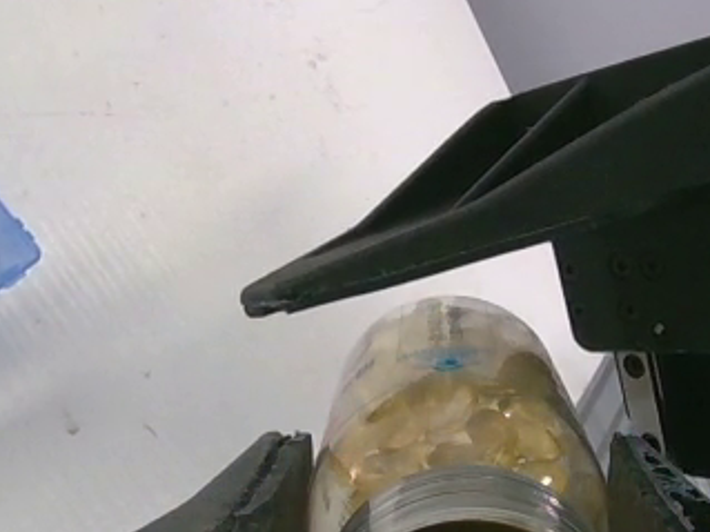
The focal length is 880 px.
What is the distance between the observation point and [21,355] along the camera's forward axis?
29.8 centimetres

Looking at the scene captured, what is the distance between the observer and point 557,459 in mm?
123

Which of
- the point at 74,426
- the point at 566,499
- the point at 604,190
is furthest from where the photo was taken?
the point at 74,426

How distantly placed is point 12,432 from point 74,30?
0.156 meters

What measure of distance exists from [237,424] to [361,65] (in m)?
0.220

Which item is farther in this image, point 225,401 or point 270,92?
point 270,92

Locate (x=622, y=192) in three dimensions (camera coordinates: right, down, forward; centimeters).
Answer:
(4.2, -1.2, 13.5)

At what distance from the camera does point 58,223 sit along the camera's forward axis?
323 mm

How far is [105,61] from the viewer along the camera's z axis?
1.177 ft

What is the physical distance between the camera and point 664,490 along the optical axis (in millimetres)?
108

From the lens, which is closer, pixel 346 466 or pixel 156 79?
pixel 346 466

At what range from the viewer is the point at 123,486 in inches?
12.17

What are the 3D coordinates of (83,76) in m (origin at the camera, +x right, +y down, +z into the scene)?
(-0.101, -0.070, 0.350)

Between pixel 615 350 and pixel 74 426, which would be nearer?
pixel 615 350

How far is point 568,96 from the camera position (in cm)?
17.4

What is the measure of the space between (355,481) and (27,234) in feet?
0.646

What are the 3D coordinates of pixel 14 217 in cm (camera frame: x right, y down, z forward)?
(-10.4, -1.4, 28.7)

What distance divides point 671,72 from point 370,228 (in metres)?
0.062

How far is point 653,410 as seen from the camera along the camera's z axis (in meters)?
0.195

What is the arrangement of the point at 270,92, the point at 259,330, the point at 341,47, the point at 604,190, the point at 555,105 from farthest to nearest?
the point at 341,47, the point at 270,92, the point at 259,330, the point at 555,105, the point at 604,190

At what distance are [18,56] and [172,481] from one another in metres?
0.161

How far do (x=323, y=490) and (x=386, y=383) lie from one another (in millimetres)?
22

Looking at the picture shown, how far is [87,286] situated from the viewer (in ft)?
1.062
